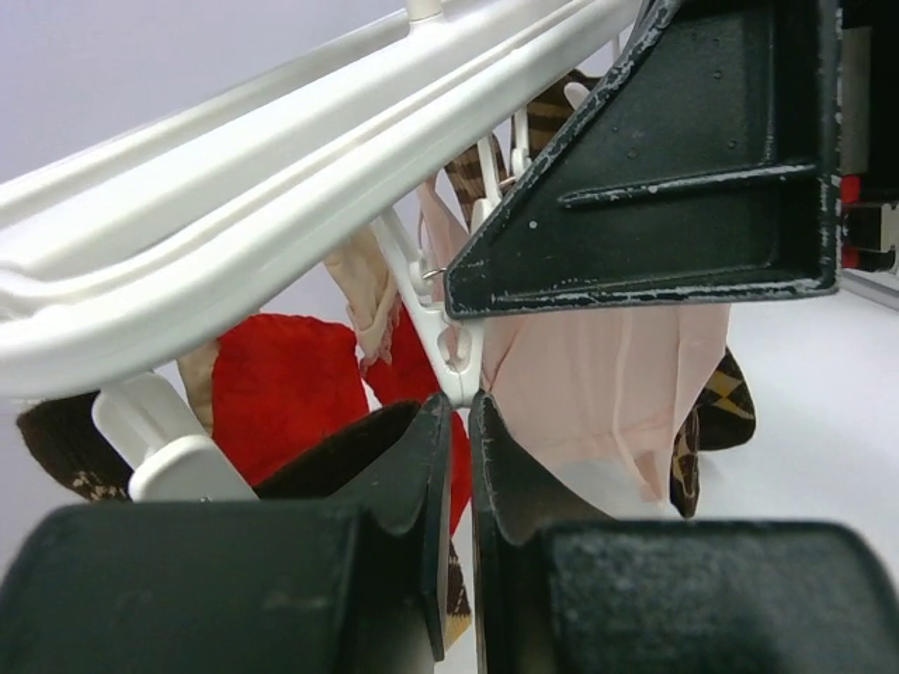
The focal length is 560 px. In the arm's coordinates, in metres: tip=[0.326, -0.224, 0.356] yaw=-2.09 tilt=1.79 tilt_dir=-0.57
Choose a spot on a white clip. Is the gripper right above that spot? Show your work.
White clip: pixel (457, 365)
Where the gripper would land: (459, 410)
Error right in the picture ≈ 0.003 m
Error up in the picture ≈ 0.001 m
Picture right, in the arm's axes = (cos(yaw), sin(yaw)) = (cos(-2.09), sin(-2.09)) = (-0.496, -0.868)
Picture up, in the arm's axes = (-sin(yaw), cos(yaw)) = (0.868, -0.496)
Move = error right × picture right + error up × picture up = 0.003 × (-0.496, -0.868) + 0.001 × (0.868, -0.496) = (-0.001, -0.003) m
New position = tip + move = (0.326, -0.224) + (-0.001, -0.003) = (0.325, -0.227) m
Length of the move = √((-0.001)² + (-0.003)²) = 0.003 m
Lined up (within 0.02 m)? 0.003 < 0.02, so yes
